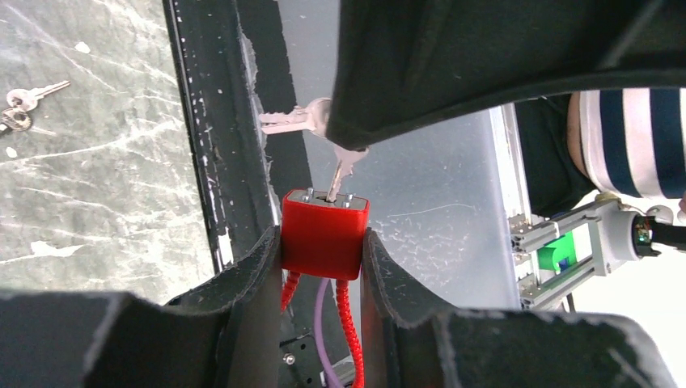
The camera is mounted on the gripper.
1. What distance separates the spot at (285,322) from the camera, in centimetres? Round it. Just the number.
11
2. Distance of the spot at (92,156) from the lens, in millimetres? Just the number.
305
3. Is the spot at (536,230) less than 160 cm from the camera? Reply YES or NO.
YES.
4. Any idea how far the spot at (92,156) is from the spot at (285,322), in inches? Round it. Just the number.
12
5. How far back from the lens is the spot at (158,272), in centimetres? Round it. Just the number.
33
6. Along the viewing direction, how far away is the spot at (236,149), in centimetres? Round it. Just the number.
37
